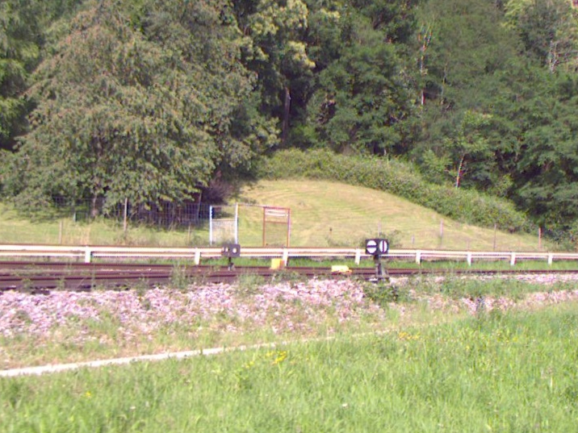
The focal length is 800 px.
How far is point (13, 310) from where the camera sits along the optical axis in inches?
347

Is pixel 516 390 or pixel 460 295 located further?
pixel 460 295

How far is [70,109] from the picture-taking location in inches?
1408

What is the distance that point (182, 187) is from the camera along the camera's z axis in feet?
124

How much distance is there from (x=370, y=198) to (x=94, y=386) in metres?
54.8

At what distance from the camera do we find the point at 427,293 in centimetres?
1488

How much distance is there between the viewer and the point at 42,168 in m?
39.5

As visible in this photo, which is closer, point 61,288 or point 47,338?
point 47,338

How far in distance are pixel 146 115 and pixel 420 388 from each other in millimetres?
30096

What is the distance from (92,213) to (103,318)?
3118 cm

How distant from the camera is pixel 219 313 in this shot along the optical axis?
10.7 m

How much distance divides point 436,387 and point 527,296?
36.6ft

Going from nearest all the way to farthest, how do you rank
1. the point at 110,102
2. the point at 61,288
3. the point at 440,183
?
the point at 61,288 < the point at 110,102 < the point at 440,183

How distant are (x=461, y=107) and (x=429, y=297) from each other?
2258 inches

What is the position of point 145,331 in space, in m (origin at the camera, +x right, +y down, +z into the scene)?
(-1.71, 1.32, 9.36)

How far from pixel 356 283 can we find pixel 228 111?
35.9 m

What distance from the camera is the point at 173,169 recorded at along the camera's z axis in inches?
1488

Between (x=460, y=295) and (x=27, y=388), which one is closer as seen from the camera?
(x=27, y=388)

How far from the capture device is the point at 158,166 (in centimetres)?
3764

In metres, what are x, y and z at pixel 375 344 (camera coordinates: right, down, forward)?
(0.98, 1.41, 9.17)

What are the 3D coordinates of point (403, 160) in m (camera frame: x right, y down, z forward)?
(10.19, -4.76, 73.45)

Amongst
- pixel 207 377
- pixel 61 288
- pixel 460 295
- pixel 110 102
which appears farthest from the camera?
pixel 110 102

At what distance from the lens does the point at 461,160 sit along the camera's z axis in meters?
65.8
